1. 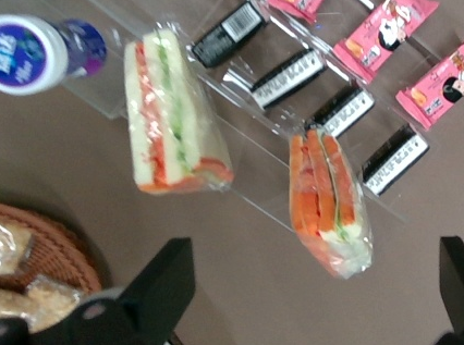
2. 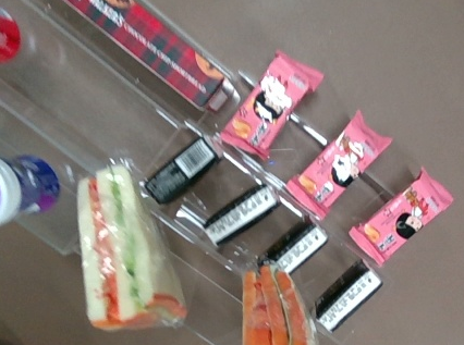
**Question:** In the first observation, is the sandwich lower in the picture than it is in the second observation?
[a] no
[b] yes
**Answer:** [a] no

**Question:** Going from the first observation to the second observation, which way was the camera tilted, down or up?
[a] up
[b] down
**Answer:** [a] up

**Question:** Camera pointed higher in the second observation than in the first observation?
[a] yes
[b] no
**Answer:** [a] yes

